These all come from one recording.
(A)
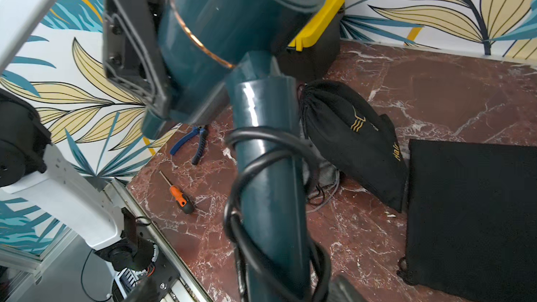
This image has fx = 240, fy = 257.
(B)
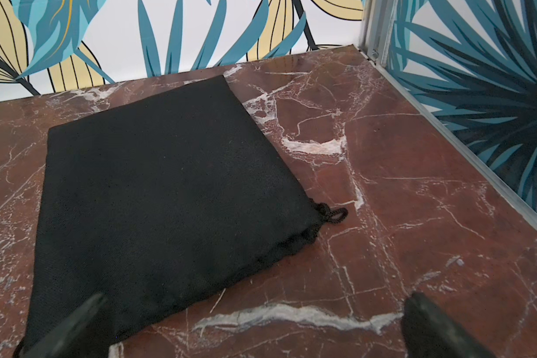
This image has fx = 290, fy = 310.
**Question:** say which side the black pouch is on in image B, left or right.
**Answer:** left

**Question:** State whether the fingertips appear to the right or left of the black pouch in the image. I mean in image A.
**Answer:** left

